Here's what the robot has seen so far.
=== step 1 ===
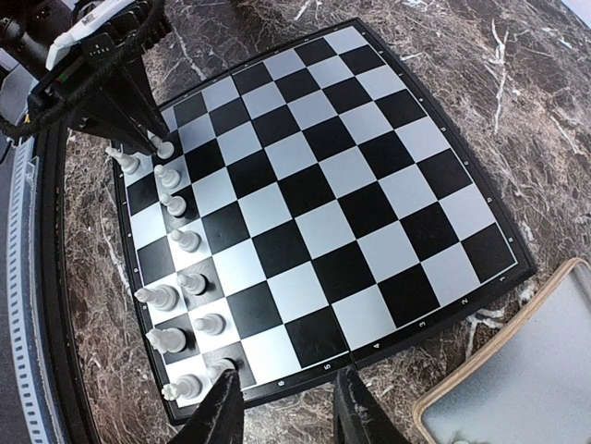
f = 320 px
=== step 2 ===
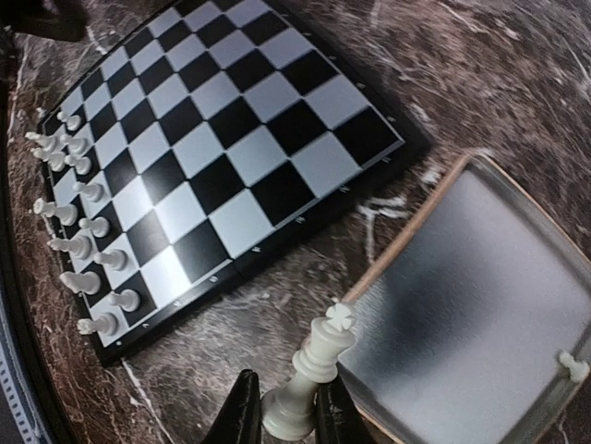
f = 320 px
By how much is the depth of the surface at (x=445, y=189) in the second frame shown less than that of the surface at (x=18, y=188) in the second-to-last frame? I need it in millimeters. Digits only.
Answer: 158
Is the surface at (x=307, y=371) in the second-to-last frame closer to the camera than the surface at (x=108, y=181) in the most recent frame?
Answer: Yes.
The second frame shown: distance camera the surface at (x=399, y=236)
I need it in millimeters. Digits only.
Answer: 176
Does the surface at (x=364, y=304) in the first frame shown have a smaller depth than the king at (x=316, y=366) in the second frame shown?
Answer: No.
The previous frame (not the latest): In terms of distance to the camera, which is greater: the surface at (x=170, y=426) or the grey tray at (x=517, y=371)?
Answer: surface at (x=170, y=426)
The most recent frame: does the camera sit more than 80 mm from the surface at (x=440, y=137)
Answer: Yes.
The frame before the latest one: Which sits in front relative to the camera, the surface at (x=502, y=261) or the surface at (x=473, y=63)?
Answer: surface at (x=502, y=261)
